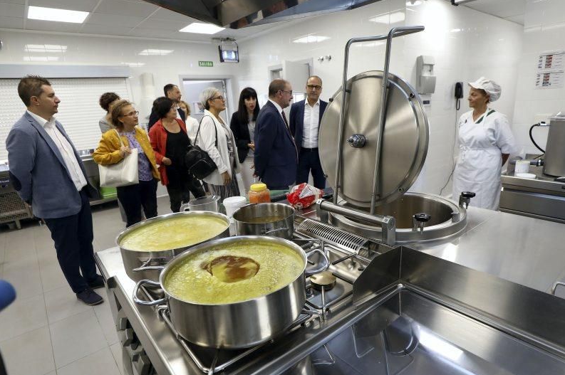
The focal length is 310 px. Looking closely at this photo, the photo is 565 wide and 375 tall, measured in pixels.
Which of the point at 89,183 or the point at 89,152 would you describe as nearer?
the point at 89,183

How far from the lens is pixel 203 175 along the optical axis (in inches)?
114

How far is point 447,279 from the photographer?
874mm

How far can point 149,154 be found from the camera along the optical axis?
113 inches

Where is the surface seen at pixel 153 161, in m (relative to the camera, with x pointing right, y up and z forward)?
(-1.21, 0.24, 2.90)

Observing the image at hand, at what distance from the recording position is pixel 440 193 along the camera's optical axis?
4442 mm

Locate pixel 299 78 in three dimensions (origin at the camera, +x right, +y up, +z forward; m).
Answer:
(0.25, 1.62, 4.58)

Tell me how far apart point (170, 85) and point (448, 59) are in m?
3.57

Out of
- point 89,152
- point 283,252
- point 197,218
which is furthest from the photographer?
point 89,152

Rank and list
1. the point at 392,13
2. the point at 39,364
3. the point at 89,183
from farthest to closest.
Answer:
the point at 392,13 → the point at 89,183 → the point at 39,364

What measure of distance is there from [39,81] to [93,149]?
357cm

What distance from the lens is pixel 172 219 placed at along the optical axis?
4.11 ft

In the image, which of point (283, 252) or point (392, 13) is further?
point (392, 13)

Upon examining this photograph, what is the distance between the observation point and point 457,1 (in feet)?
11.7

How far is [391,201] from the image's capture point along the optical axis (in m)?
1.08

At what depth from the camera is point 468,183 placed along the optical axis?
286 centimetres

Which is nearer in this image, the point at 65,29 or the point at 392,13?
the point at 392,13

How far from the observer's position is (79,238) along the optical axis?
2558 millimetres

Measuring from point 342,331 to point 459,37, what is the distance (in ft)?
14.9

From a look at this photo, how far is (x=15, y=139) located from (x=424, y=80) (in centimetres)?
379

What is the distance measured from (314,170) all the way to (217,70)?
13.3ft

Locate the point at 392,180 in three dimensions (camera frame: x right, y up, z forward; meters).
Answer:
(0.37, 0.02, 1.04)

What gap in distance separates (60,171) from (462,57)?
15.5 feet
